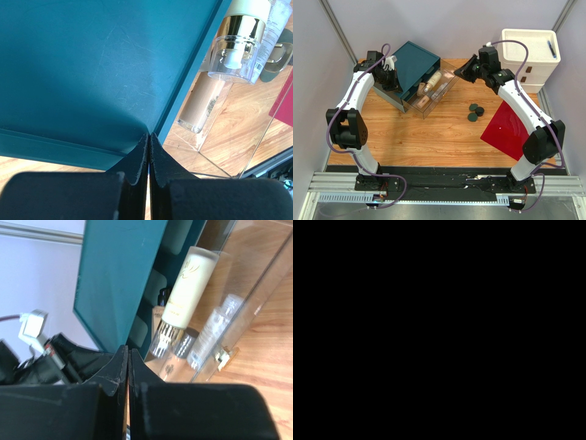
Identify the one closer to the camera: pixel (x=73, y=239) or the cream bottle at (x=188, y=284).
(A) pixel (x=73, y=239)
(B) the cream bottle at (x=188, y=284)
B
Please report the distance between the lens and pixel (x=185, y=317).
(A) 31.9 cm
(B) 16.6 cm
A
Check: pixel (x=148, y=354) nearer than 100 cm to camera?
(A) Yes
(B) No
A
